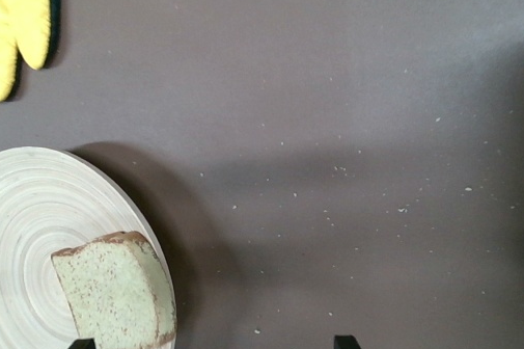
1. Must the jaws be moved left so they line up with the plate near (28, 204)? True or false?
True.
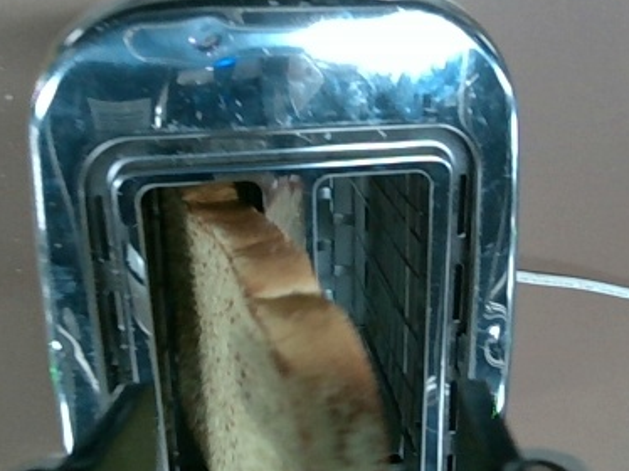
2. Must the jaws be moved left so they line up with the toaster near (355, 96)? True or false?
False.
